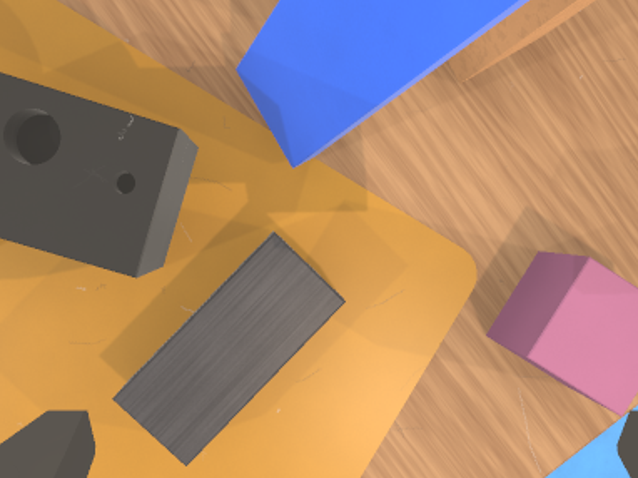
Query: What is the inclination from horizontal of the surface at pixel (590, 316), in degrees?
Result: 0
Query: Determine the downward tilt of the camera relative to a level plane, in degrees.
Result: 85
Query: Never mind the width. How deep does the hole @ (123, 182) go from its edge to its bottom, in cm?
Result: 0.5
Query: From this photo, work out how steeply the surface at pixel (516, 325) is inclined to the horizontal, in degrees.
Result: 90
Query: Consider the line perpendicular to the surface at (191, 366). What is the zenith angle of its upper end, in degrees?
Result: 0
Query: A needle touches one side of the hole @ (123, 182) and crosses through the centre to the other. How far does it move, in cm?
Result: 0.7
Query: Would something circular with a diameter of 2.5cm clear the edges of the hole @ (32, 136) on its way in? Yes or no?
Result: no
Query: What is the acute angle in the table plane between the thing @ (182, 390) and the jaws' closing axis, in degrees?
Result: 46
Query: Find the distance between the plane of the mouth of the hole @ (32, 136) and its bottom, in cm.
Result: 0.9
